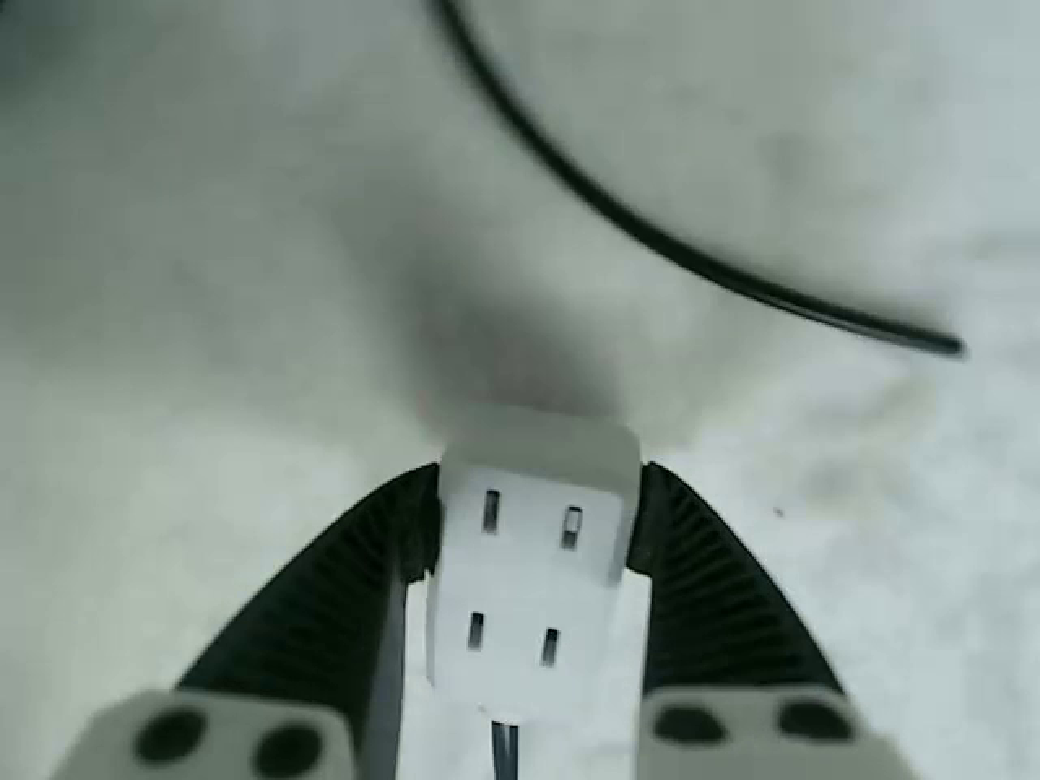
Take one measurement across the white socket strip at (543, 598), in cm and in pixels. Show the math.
Actual span: about 3.2 cm
Edge pixels: (432, 582), (615, 609)
Span in the image = sqrt((615 - 432)^2 + (609 - 582)^2) = 185 px
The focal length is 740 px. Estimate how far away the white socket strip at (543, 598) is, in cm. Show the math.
Distance = focal length * actual span / span in the image = 740 * 3.2 / 185 = 12.8 cm
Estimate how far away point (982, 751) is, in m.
0.174
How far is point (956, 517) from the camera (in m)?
0.152
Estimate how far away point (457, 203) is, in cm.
12.4
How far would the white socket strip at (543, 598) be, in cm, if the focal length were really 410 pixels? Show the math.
Distance = focal length * actual span / span in the image = 410 * 3.2 / 185 = 7.1 cm
